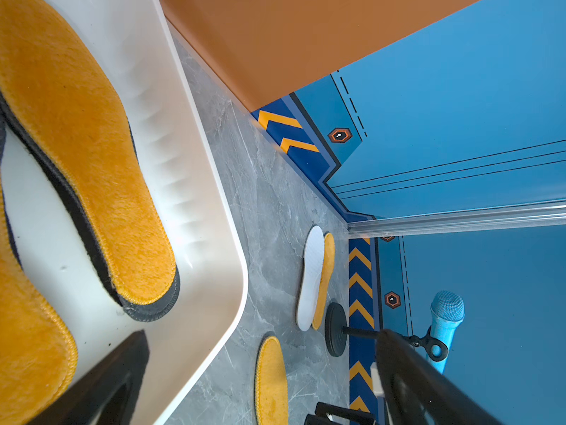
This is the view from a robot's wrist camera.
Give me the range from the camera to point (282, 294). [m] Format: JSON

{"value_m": 0.436}

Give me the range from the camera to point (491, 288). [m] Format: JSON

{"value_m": 0.657}

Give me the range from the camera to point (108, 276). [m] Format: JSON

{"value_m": 0.177}

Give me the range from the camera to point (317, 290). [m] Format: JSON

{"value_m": 0.524}

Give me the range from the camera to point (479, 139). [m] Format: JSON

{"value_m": 0.470}

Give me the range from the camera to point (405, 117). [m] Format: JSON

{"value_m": 0.433}

